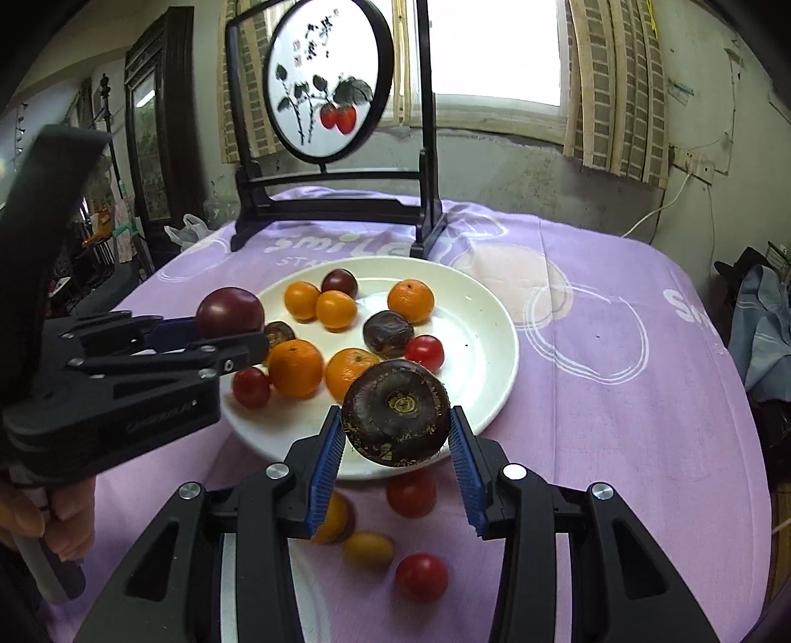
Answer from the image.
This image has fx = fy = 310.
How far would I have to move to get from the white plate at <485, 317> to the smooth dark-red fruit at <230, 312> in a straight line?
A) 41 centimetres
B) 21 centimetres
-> B
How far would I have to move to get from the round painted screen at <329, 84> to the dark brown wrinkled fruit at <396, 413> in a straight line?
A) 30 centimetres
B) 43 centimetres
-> B
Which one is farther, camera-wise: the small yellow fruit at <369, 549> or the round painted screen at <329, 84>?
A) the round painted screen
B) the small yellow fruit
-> A
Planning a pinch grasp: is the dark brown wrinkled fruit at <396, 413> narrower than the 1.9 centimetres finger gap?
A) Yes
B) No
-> B
